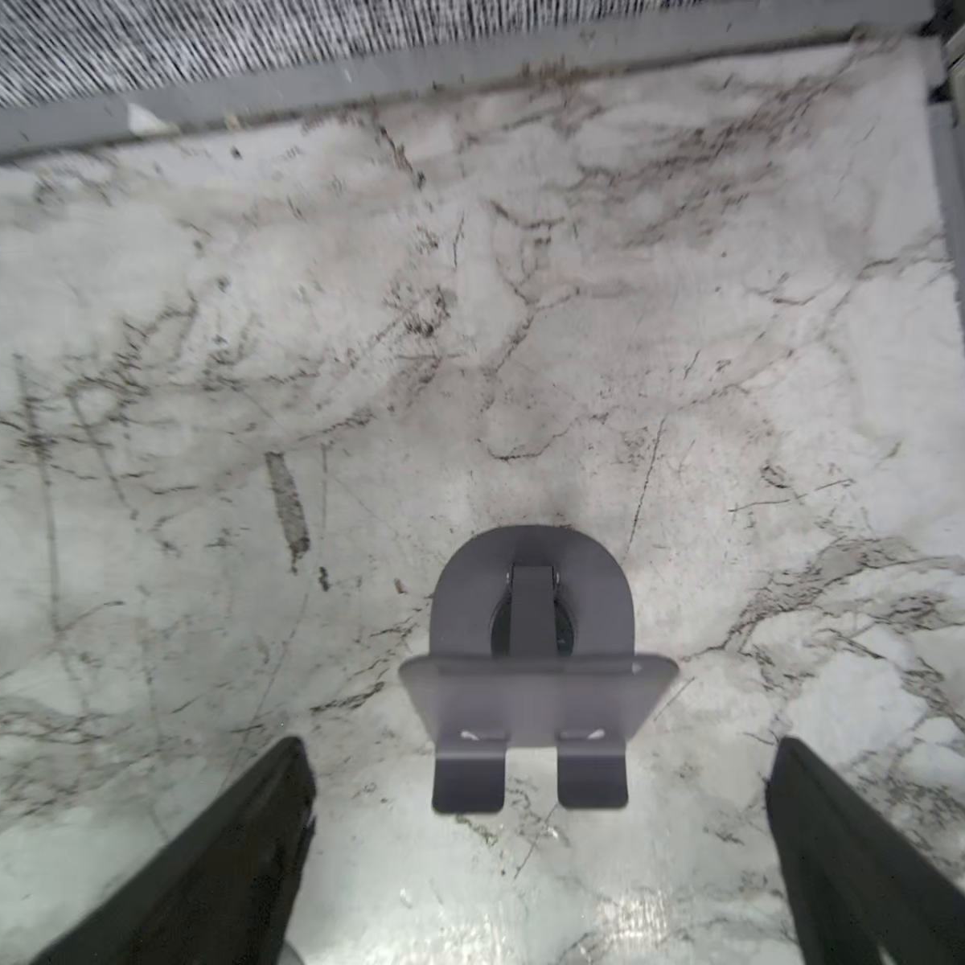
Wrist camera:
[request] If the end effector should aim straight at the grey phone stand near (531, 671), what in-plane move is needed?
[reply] 0.4 centimeters left and 0.4 centimeters up.
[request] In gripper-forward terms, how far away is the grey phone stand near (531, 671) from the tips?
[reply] 1.9 centimeters.
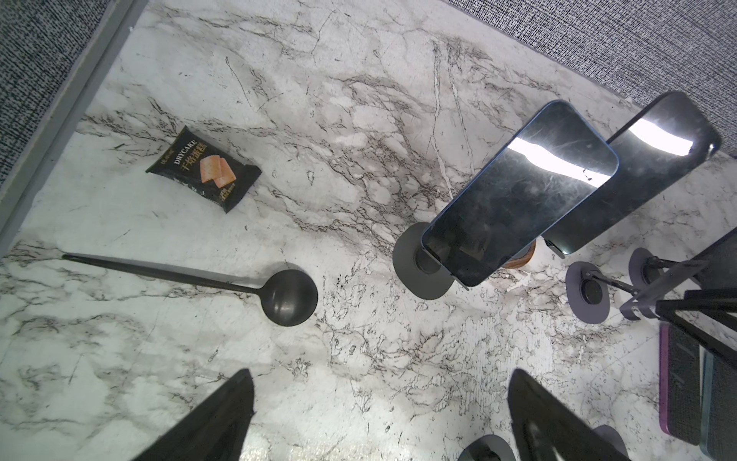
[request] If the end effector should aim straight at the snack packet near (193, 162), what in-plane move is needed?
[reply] 16.4 centimeters left and 3.9 centimeters up.
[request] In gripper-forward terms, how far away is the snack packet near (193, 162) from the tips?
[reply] 17.1 centimeters.
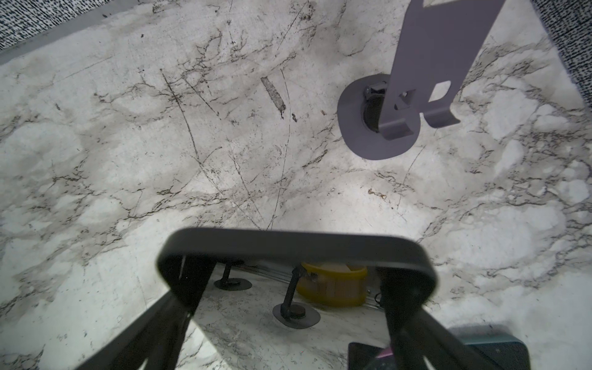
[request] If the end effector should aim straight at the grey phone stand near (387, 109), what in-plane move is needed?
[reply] 7.1 centimeters right and 6.3 centimeters up.
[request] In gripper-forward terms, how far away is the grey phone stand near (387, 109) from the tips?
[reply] 9.5 centimeters.
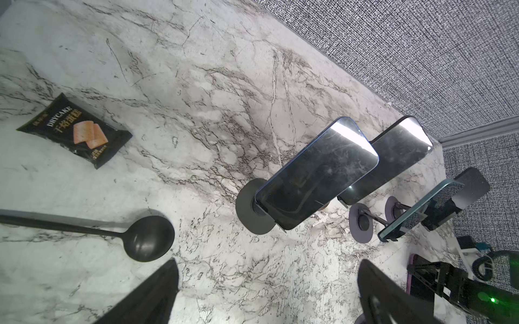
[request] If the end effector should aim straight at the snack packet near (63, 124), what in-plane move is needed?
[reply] 21.1 centimeters left and 3.8 centimeters up.
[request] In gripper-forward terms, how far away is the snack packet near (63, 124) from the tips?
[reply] 12.6 centimeters.
